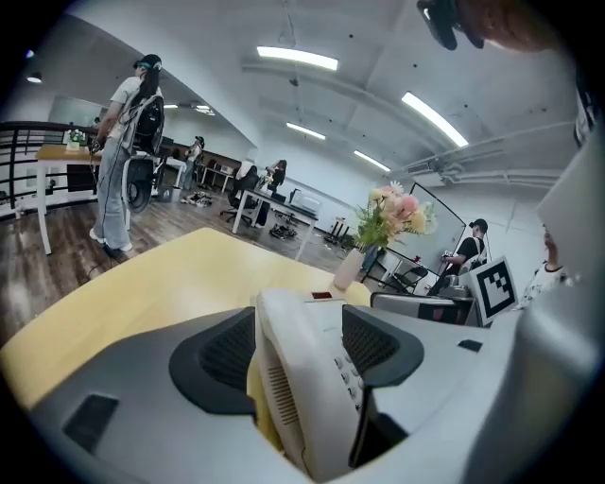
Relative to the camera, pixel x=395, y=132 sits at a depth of 284 centimeters.
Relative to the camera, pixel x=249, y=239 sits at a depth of 235 centimeters.
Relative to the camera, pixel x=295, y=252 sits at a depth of 272 centimeters.
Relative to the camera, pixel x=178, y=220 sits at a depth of 182 centimeters.
